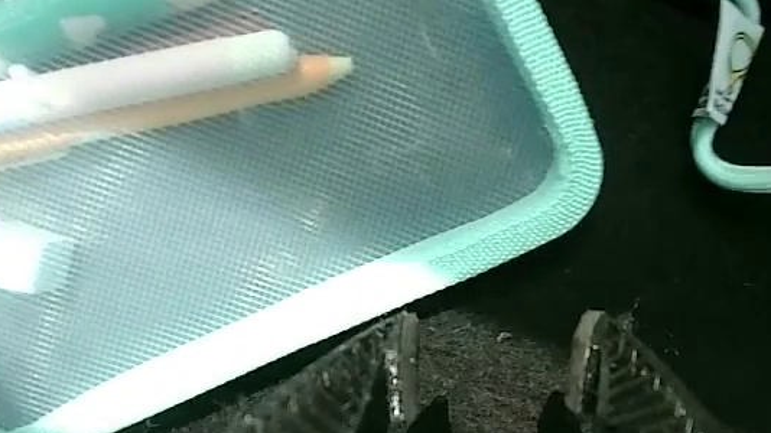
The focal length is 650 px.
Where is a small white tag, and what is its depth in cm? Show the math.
Position in the image: (739, 33)
Opposite edges: (717, 122), (742, 15)
Apparent size = √((742 - 717)² + (122 - 15)²) = 110 px
Real size ≈ 2.9 cm
Depth = focal length × real size / apparent size = 650 × 2.9 / 110 = 17.1 cm
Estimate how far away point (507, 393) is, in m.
0.191
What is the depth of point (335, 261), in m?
0.188
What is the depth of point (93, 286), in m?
0.189
